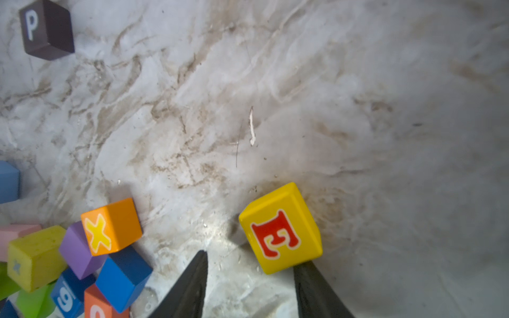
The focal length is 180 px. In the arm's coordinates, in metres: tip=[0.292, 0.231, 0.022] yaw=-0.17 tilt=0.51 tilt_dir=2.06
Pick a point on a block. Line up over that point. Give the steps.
Block: pixel (112, 226)
Where the gripper would land: (257, 250)
Offset right in the image ≈ -0.090 m
Offset up in the image ≈ 0.009 m
Image right, in the arm's axes = (cos(yaw), sin(yaw)) = (cos(-0.17), sin(-0.17)) = (0.986, -0.169)
Image up, in the arm's axes = (-sin(yaw), cos(yaw)) = (0.169, 0.986)
Move = offset right * image right + offset up * image up = -0.090 * (0.986, -0.169) + 0.009 * (0.169, 0.986) = (-0.087, 0.024) m
Goal = tip + move = (0.292, 0.231) + (-0.087, 0.024) = (0.205, 0.255) m
Length of the move = sqrt((-0.087)^2 + 0.024^2) = 0.090 m
Lined up before moving (within 0.02 m)? 0.090 >= 0.02, so no
